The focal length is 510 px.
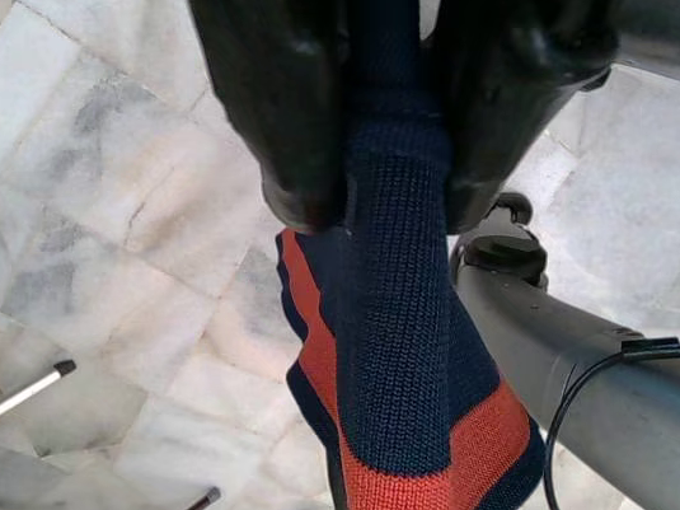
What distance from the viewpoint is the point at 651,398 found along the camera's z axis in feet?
0.906

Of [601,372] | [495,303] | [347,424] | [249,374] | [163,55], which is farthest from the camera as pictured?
[249,374]

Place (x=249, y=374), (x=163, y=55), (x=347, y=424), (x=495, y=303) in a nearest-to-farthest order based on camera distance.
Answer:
(x=347, y=424) → (x=495, y=303) → (x=163, y=55) → (x=249, y=374)

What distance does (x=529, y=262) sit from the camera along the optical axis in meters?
0.455

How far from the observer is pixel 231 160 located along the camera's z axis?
0.797 meters

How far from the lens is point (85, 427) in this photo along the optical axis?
1.005 m

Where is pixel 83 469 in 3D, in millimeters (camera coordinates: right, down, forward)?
(-538, 451, 1050)

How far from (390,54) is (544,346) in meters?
0.315

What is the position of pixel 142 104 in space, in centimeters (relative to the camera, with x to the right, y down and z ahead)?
(-29.7, -22.6, 76.6)

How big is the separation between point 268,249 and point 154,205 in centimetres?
19.8

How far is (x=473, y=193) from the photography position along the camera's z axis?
83 millimetres

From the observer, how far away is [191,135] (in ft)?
2.568

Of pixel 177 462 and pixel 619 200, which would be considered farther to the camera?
pixel 177 462

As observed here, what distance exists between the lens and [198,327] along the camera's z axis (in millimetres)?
914

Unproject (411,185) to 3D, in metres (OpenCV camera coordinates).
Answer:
(0.010, -0.010, 0.070)

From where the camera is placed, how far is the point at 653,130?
2.535ft

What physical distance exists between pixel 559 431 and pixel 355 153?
1.016 ft

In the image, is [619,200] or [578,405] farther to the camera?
[619,200]

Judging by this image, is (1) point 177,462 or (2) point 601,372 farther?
(1) point 177,462

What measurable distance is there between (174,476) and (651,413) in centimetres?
101.2

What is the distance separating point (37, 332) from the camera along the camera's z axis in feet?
3.009

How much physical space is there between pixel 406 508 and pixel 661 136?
34.70 inches

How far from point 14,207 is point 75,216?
10.0cm
